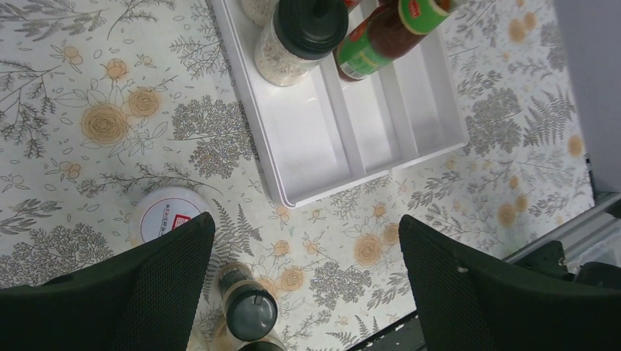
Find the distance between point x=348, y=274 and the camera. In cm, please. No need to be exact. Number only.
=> 40
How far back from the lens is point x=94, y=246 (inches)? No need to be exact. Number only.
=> 12
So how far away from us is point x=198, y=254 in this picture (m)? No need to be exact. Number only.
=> 0.13
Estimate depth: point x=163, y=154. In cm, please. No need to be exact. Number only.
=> 32
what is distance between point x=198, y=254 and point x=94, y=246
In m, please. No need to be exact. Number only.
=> 0.24
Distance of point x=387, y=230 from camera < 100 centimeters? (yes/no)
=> yes
